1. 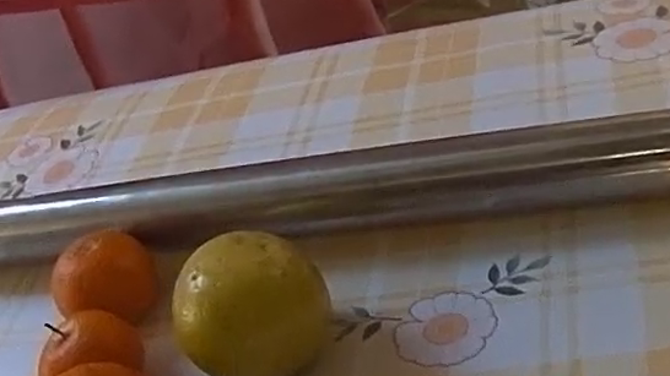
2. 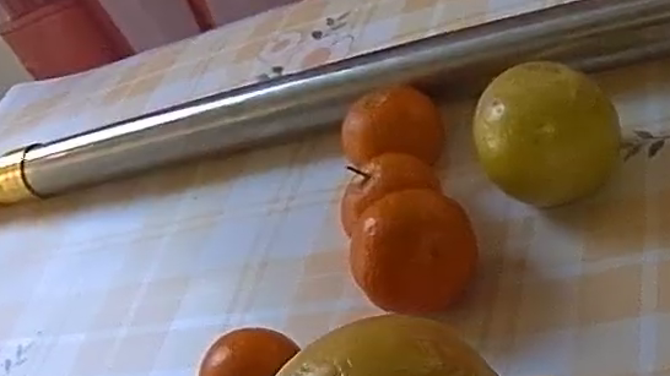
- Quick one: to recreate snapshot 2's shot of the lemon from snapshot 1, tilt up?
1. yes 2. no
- 2
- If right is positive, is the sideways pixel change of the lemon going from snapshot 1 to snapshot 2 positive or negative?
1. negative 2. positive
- 2
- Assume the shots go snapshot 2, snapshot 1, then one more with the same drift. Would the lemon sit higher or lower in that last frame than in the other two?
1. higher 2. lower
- 2
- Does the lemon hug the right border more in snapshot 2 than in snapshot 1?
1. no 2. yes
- 2
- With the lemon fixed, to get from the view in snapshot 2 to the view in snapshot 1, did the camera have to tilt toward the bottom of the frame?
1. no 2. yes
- 1
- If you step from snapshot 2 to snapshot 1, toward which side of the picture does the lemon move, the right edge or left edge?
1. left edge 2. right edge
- 1
